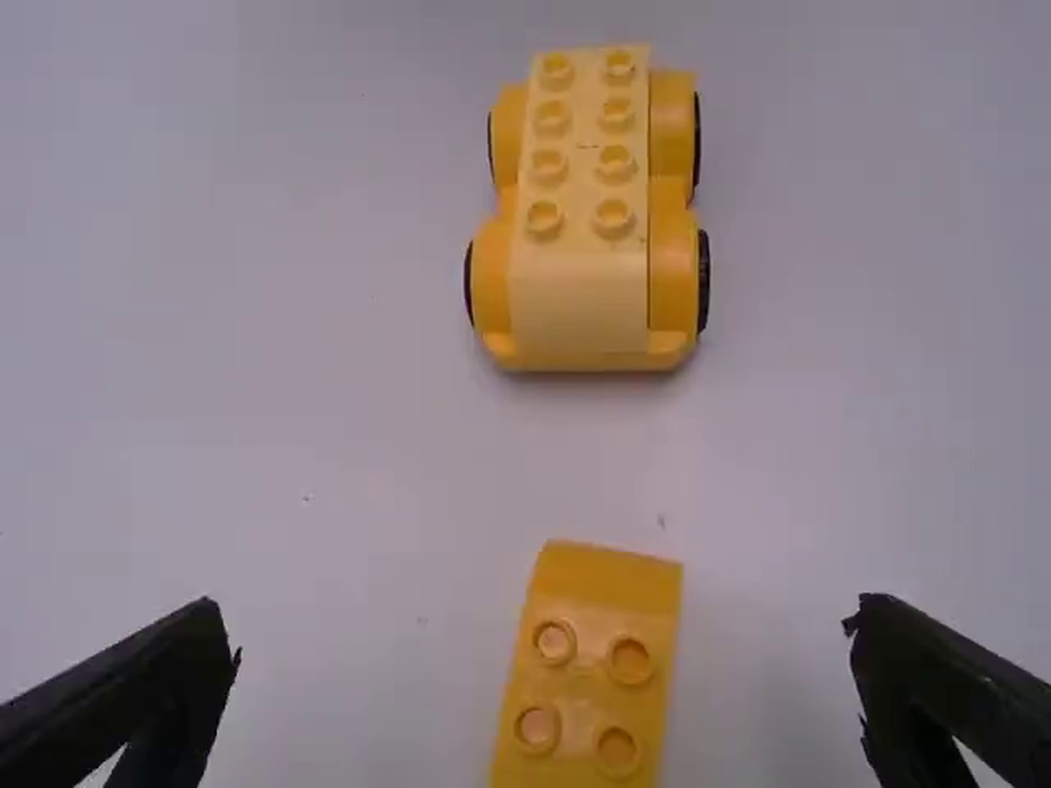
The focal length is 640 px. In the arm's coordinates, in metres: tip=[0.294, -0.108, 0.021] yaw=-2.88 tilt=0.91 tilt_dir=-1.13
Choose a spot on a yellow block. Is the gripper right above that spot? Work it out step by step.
Yellow block: at (582, 718)
Spot straight below the gripper: (582, 649)
Gap right in the image: about 0.000 m
Gap up in the image: about -0.012 m
Image right, in the arm's axes = (cos(yaw), sin(yaw)) = (cos(-2.88), sin(-2.88)) = (-0.966, -0.259)
Image up, in the arm's axes = (-sin(yaw), cos(yaw)) = (0.259, -0.966)
Move = gap right * image right + gap up * image up = 0.000 * (-0.966, -0.259) + (-0.012) * (0.259, -0.966) = (-0.003, 0.012) m
Goal = tip + move = (0.294, -0.108) + (-0.003, 0.012) = (0.291, -0.096) m
Length of the move = sqrt((-0.003)^2 + 0.012^2) = 0.012 m
Lined up (within 0.02 m)? 0.012 < 0.02, so yes
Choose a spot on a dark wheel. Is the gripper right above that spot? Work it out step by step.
Dark wheel: at (702, 237)
Spot straight below the gripper: (582, 649)
Gap right in the image: about 0.033 m
Gap up in the image: about 0.092 m
Image right, in the arm's axes = (cos(yaw), sin(yaw)) = (cos(-2.88), sin(-2.88)) = (-0.966, -0.259)
Image up, in the arm's axes = (-sin(yaw), cos(yaw)) = (0.259, -0.966)
Move = gap right * image right + gap up * image up = 0.033 * (-0.966, -0.259) + 0.092 * (0.259, -0.966) = (-0.008, -0.097) m
Goal = tip + move = (0.294, -0.108) + (-0.008, -0.097) = (0.286, -0.205) m
Length of the move = sqrt((-0.008)^2 + (-0.097)^2) = 0.097 m
Lined up (within 0.02 m)? 0.097 >= 0.02, so no
